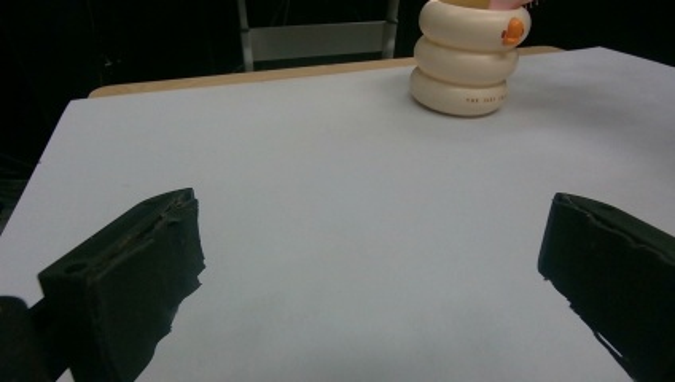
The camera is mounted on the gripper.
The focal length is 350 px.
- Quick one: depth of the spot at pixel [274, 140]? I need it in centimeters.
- Somewhere near 30 cm.
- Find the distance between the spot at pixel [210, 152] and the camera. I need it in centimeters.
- Looks like 29 cm.
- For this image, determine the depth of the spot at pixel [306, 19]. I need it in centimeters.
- The spot at pixel [306, 19] sits about 184 cm away.
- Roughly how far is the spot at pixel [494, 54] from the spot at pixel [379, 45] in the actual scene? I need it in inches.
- Around 68 in.
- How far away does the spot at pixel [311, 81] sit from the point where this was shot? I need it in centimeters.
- Roughly 42 cm.
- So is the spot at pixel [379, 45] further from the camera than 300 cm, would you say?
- no
